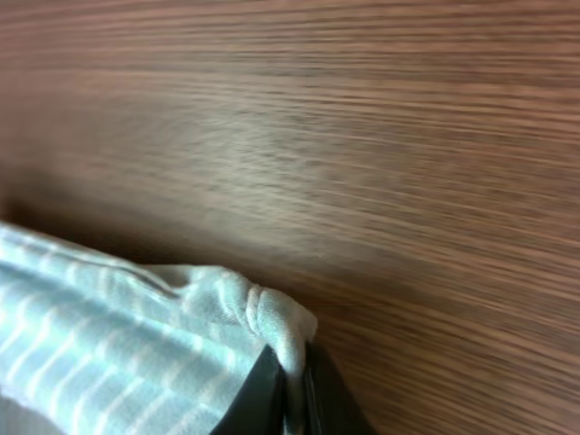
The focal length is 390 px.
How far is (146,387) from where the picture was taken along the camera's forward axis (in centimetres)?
17.0

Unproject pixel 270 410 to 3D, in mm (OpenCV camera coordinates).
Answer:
(-3, 30, 62)

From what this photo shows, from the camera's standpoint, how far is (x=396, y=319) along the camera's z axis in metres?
0.121

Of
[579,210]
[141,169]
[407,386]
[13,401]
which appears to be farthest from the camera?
[13,401]

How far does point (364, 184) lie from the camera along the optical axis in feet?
0.411

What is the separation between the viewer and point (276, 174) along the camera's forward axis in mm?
141

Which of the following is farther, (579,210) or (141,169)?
(141,169)

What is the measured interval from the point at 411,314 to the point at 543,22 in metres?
0.089

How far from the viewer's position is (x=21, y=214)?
219mm

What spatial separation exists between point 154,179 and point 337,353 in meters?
0.104

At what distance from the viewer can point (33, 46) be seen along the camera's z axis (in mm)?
211

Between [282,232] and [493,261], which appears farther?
[282,232]

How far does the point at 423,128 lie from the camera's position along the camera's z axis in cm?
11.6

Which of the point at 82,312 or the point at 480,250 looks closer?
the point at 480,250

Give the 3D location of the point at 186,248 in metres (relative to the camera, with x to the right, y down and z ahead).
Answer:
(-0.042, 0.013, 0.162)

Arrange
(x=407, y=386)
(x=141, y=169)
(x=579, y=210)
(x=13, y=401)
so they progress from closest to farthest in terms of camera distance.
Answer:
(x=579, y=210), (x=407, y=386), (x=141, y=169), (x=13, y=401)

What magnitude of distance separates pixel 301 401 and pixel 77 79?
0.190 metres

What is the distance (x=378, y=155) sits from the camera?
0.404 ft

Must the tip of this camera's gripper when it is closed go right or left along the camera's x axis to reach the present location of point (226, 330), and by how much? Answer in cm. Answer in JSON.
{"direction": "left", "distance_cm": 2.7}

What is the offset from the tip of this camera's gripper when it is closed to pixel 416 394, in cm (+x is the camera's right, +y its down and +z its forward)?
(3.6, 2.0, 2.4)

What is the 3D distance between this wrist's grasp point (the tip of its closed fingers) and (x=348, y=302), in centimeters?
3.8

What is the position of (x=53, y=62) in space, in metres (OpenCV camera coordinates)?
(-0.121, -0.080, 0.203)

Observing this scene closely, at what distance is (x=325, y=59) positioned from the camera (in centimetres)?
13.1

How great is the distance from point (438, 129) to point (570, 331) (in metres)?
0.065

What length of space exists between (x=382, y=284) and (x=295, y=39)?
0.291ft

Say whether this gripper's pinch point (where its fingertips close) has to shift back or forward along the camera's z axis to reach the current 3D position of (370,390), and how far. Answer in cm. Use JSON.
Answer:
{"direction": "forward", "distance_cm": 3.1}
